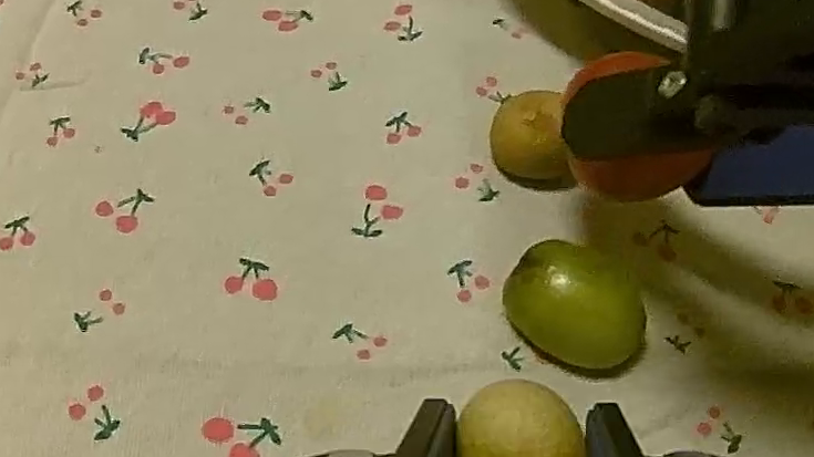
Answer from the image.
Operator: If a depth map placed the pale yellow fruit at (x=519, y=449) at the distance where the small yellow-brown fruit at (x=531, y=134) really is, would the mapped distance for the pale yellow fruit at (x=519, y=449) be too high or too low?
Robot: too high
Operator: To touch the small yellow-brown fruit at (x=531, y=134), would the camera have to travel farther than the pale yellow fruit at (x=519, y=449) is from it?
Robot: yes
Operator: Sweeping a ruler's edge bottom-to-top across the picture, which object does it meet first, the pale yellow fruit at (x=519, y=449) or the small yellow-brown fruit at (x=531, y=134)?
Robot: the pale yellow fruit
Operator: Which side of the green fruit at (x=575, y=305) would you tap to send it away from the middle of the picture, right or left?
Robot: left
Operator: If the picture loses rows of pixels from its bottom, does the small yellow-brown fruit at (x=531, y=134) outlast the pale yellow fruit at (x=519, y=449)?
Robot: yes
Operator: Using clock directions with 12 straight ahead, is the small yellow-brown fruit at (x=531, y=134) nearer 3 o'clock or 9 o'clock for someone behind the camera facing the same way?
Robot: 3 o'clock
